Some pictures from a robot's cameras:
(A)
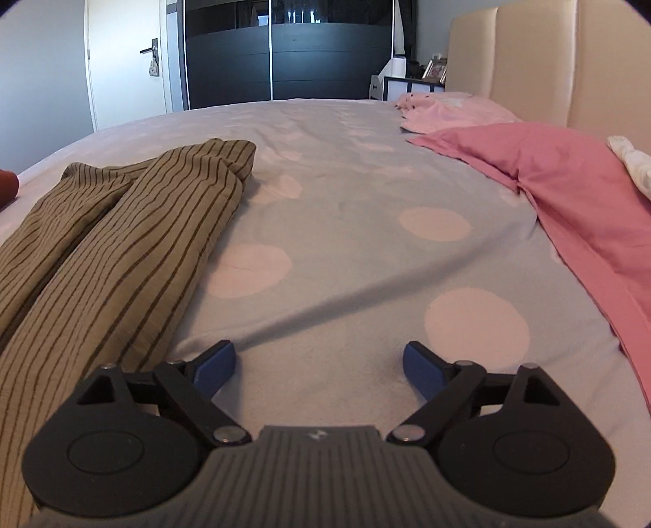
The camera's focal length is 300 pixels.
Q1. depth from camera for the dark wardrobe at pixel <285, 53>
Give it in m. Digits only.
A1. 1.793

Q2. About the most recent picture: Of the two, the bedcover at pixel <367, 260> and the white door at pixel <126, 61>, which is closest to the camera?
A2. bedcover

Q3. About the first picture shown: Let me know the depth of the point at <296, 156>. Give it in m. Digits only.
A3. 0.444

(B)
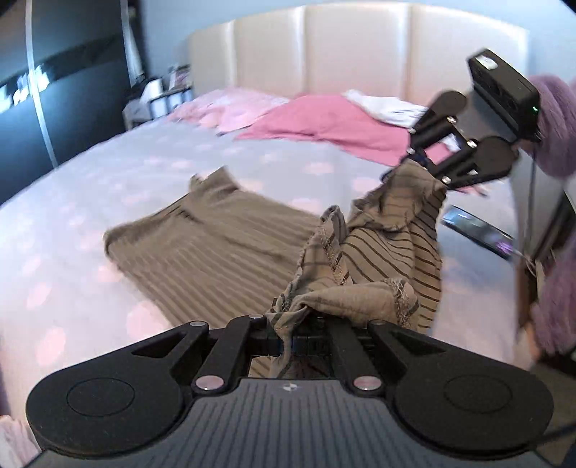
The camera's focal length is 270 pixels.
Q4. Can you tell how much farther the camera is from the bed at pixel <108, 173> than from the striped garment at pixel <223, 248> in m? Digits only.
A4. 0.375

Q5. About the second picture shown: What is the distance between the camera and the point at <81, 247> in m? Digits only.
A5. 0.424

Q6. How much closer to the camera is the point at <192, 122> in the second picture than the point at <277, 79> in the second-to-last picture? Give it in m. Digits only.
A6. 0.805

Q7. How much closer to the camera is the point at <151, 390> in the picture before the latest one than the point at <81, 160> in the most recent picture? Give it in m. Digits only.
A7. 0.867

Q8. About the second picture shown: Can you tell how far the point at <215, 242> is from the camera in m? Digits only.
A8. 0.369

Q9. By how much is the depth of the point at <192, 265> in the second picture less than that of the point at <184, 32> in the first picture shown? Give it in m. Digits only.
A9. 1.279

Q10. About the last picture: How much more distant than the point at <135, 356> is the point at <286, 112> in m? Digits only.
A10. 0.774

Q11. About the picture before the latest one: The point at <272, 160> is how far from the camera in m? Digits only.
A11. 0.427

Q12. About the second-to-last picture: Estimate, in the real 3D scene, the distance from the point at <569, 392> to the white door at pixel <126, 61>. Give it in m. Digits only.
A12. 2.917

